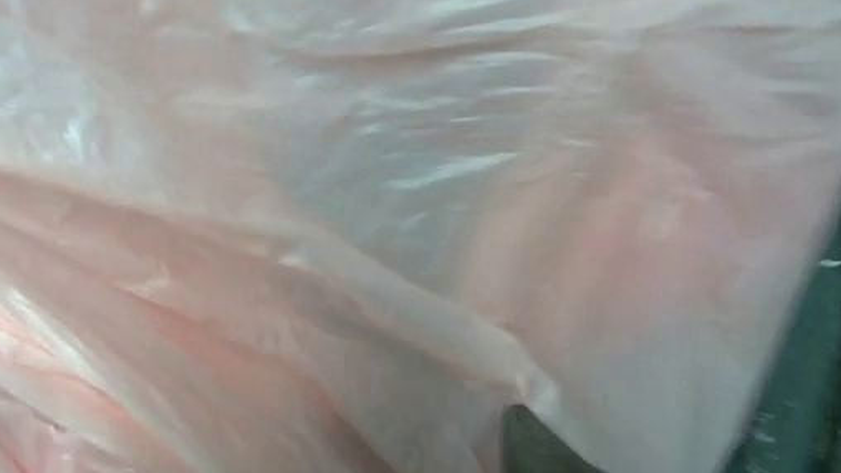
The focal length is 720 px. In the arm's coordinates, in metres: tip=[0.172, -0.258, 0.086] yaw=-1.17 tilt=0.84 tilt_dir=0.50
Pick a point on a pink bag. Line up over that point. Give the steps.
Pink bag: pixel (293, 194)
Going straight down, the gripper lands at: (427, 399)
Gap right in the image ≈ -0.039 m
Gap up in the image ≈ 0.054 m
Image right, in the arm's axes = (cos(yaw), sin(yaw)) = (cos(-1.17), sin(-1.17)) = (0.390, -0.921)
Image up, in the arm's axes = (-sin(yaw), cos(yaw)) = (0.921, 0.390)
Move = gap right × image right + gap up × image up = -0.039 × (0.390, -0.921) + 0.054 × (0.921, 0.390) = (0.035, 0.057) m
Goal = tip + move = (0.172, -0.258) + (0.035, 0.057) = (0.207, -0.201) m
Length of the move = √(0.035² + 0.057²) = 0.067 m
Lined up already (within 0.02 m)? 0.067 ≥ 0.02, so no
